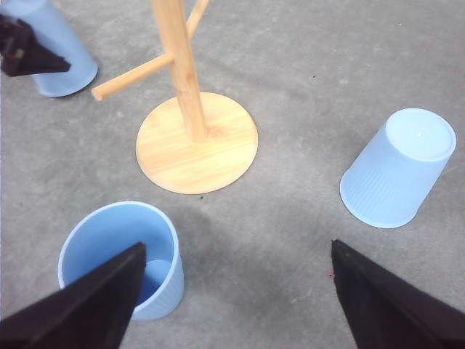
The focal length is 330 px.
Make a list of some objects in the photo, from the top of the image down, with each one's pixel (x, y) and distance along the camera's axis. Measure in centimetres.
1. light blue plastic cup: [51, 30]; 39.7 cm
2. wooden mug rack: [194, 142]; 39.2 cm
3. light blue plastic cup: [386, 186]; 30.1 cm
4. light blue plastic cup: [111, 229]; 26.8 cm

